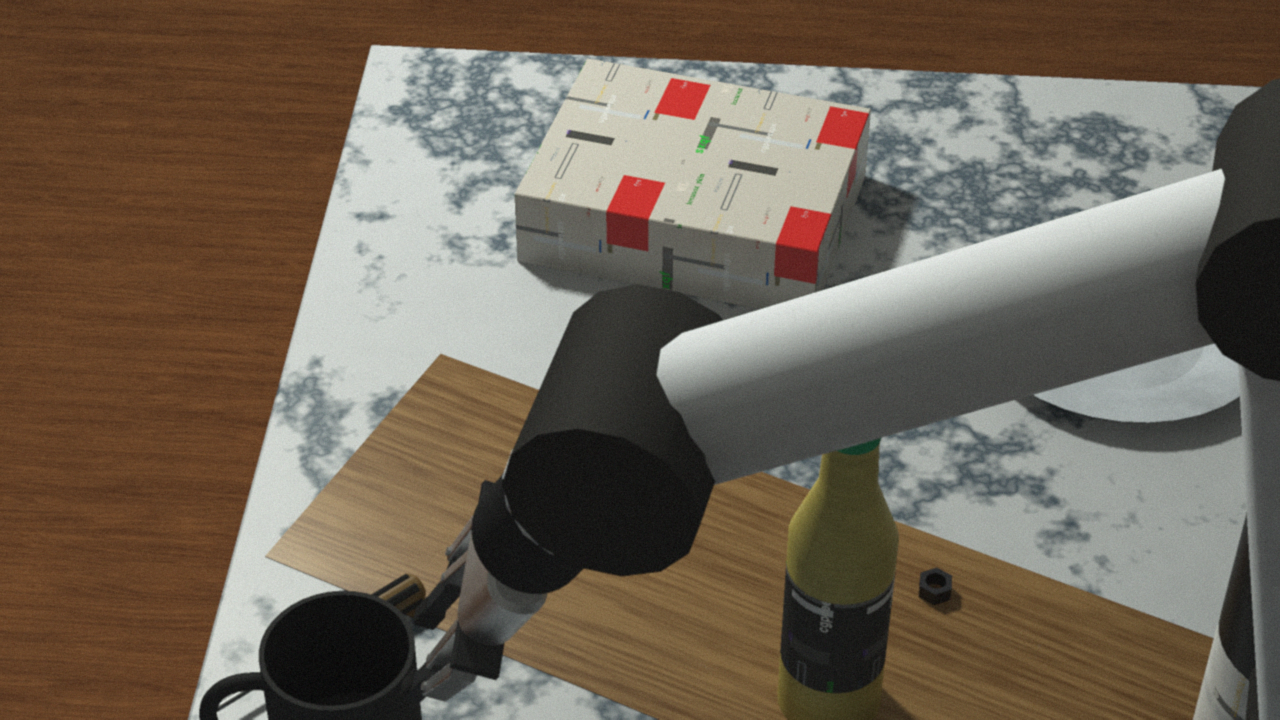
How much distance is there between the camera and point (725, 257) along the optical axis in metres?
1.606

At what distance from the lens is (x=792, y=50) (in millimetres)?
3271

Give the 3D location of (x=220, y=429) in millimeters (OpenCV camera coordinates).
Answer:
(-481, 80, 2718)

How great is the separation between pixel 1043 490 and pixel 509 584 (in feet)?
1.713

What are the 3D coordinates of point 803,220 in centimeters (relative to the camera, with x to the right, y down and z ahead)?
(11.1, -9.4, 160.3)

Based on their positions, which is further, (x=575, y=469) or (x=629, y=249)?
(x=629, y=249)

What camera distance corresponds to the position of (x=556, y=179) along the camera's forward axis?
1.634 metres

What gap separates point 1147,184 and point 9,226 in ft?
5.615

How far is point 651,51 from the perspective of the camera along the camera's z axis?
326.8 cm

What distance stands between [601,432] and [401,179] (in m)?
0.821

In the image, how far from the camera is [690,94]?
1707mm

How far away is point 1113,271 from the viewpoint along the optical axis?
2.983 ft

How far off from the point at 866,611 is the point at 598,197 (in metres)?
0.443

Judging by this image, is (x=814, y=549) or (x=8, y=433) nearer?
(x=814, y=549)

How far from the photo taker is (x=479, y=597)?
1.102m

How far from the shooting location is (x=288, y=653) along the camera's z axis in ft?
4.350

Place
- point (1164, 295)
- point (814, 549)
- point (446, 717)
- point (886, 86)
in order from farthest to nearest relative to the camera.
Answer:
point (886, 86) > point (446, 717) > point (814, 549) > point (1164, 295)
